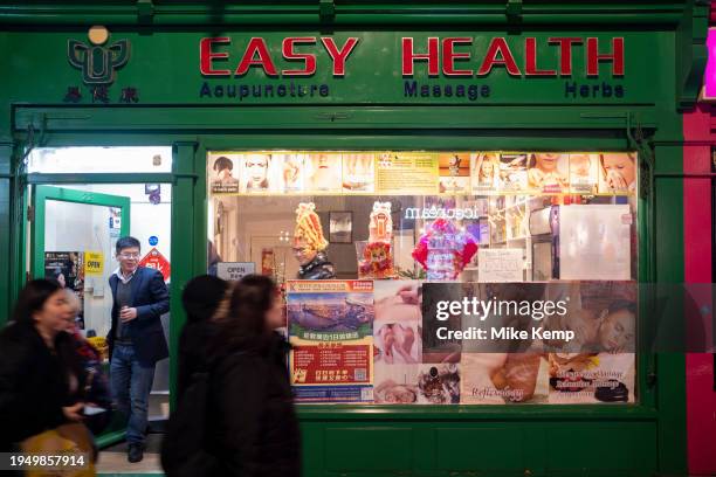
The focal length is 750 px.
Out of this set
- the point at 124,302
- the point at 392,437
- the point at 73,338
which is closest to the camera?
the point at 73,338

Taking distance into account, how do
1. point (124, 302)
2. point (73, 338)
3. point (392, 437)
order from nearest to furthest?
1. point (73, 338)
2. point (392, 437)
3. point (124, 302)

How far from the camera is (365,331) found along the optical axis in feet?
21.4

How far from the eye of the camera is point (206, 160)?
658 cm

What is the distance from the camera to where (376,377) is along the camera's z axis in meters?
6.51

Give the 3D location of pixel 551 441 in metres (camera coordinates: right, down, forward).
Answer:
(1.65, 1.72, 6.34)

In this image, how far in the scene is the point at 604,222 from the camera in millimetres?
6562

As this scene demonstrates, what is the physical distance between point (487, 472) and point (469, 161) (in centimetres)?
269

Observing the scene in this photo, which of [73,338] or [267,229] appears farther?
[267,229]

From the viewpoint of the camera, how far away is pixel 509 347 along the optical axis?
21.3 feet

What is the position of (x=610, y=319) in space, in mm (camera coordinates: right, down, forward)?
(2205, 711, 6531)

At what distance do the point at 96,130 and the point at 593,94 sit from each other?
4.38m

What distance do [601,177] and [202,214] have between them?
3.54 metres

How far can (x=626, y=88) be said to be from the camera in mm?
6570

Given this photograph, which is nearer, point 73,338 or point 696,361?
point 73,338

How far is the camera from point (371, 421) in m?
6.36

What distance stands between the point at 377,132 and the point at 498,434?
280cm

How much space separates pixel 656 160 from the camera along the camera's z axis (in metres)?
6.50

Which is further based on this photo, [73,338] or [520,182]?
[520,182]

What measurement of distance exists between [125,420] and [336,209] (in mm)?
3489

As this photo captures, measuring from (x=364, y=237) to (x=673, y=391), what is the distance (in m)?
2.95

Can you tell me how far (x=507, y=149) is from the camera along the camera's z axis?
258 inches

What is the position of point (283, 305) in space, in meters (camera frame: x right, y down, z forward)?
(-0.65, 0.59, 6.54)
